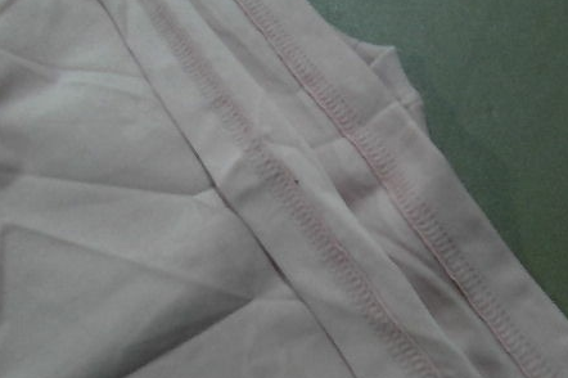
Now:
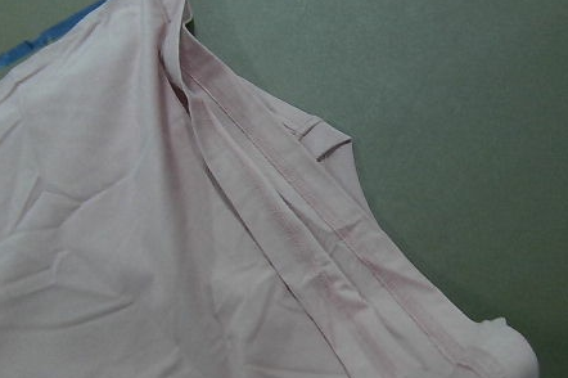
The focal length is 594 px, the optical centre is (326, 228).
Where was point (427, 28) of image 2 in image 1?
out of view
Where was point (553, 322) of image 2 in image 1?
out of view
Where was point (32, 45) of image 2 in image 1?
out of view
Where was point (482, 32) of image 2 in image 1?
out of view
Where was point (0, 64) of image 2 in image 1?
out of view
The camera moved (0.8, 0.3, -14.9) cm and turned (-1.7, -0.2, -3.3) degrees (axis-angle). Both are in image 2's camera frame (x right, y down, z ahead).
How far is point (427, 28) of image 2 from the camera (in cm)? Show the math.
Match in image 1: out of view, so can't triangulate
Depth: about 35.8 cm
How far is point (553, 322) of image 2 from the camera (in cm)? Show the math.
Match in image 1: out of view, so can't triangulate
Depth: about 30.7 cm
